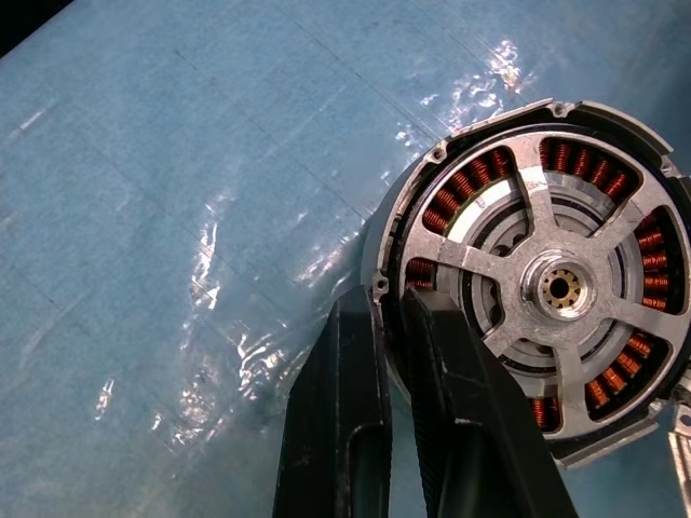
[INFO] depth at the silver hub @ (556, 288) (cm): 9.8
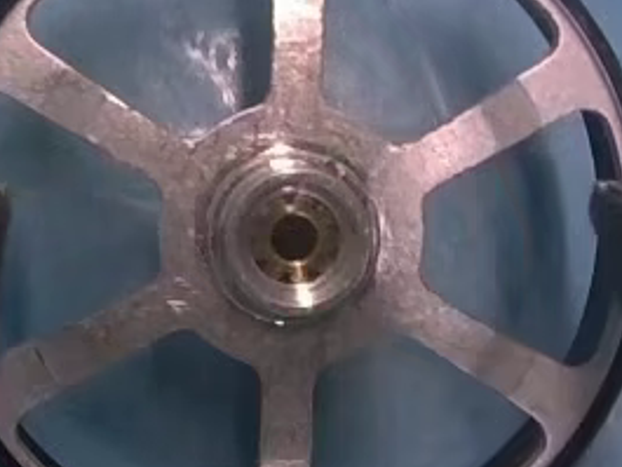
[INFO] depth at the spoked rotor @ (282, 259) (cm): 10.0
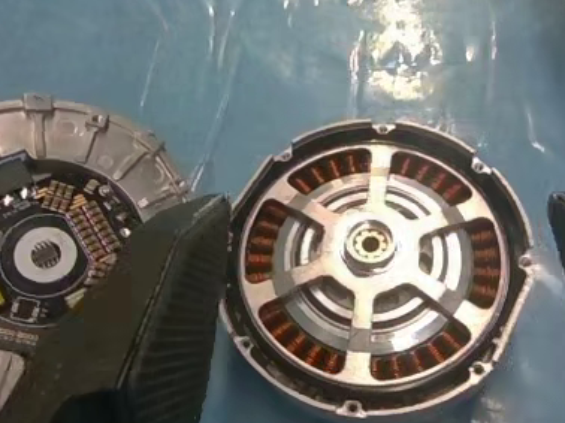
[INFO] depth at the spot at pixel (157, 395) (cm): 7.1
